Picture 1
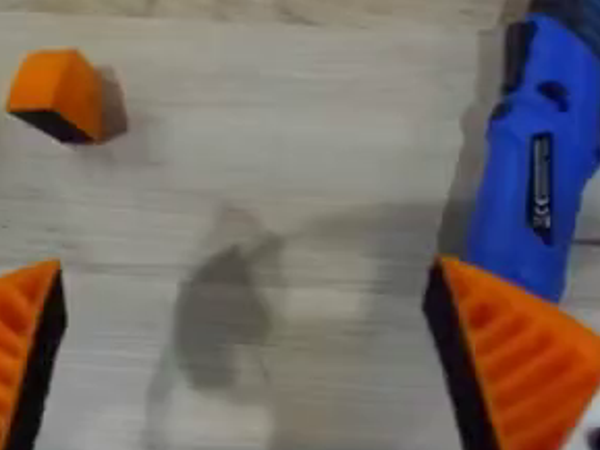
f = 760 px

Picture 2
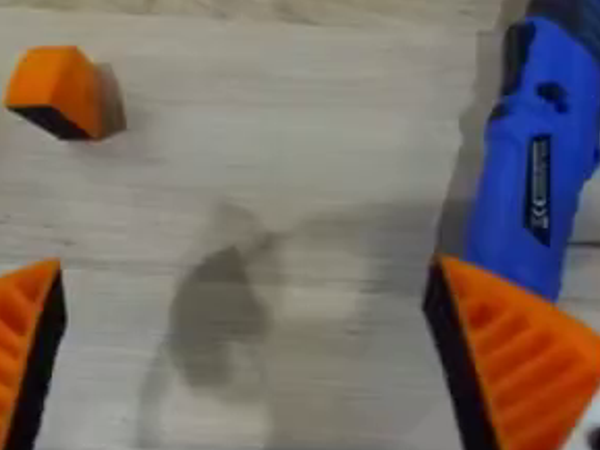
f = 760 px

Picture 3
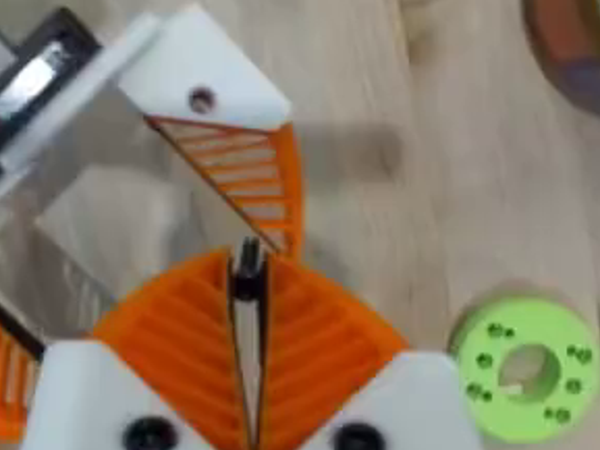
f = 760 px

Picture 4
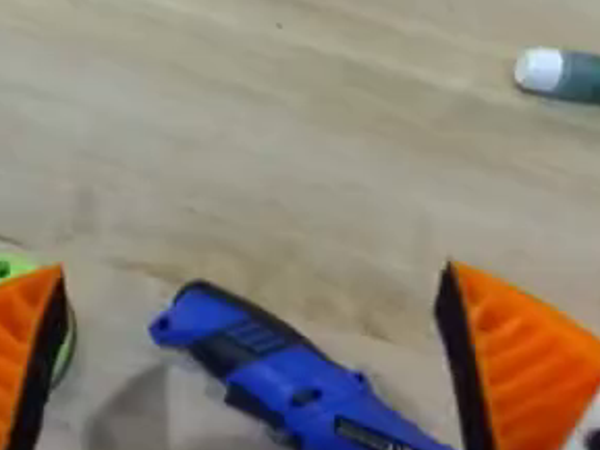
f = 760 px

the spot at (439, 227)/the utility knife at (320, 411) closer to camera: the utility knife at (320, 411)
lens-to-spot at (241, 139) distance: 48.1cm
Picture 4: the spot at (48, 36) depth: 47.7cm
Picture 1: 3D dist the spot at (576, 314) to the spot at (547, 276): 5.6cm
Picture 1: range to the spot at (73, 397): 38.8cm
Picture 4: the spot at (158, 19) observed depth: 49.7cm
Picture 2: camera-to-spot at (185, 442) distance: 38.8cm
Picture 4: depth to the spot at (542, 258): 49.7cm
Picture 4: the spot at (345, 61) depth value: 51.5cm
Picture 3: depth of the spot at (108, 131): 43.7cm
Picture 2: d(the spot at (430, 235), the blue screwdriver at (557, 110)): 8.4cm
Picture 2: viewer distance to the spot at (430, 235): 39.8cm
